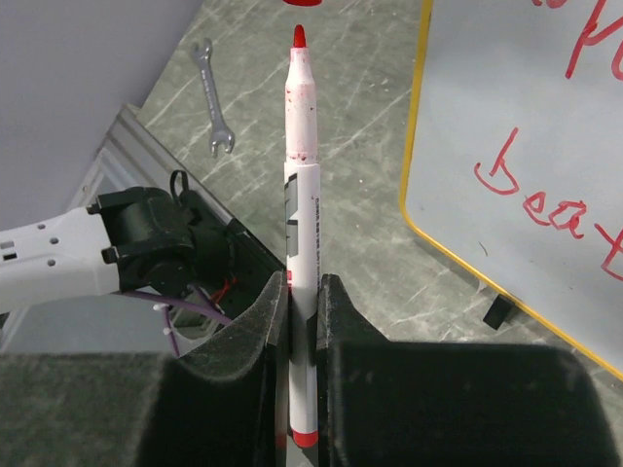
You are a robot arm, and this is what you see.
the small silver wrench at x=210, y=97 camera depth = 532 millimetres
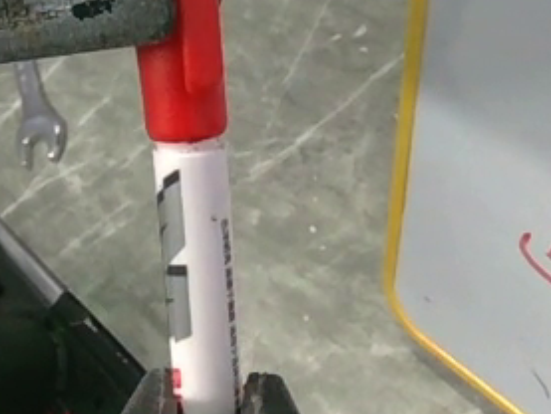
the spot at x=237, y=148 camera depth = 466 millimetres
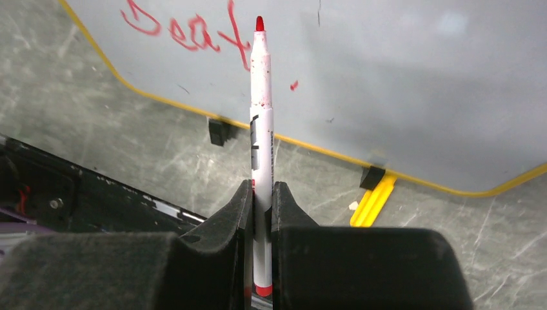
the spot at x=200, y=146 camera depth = 304 millimetres
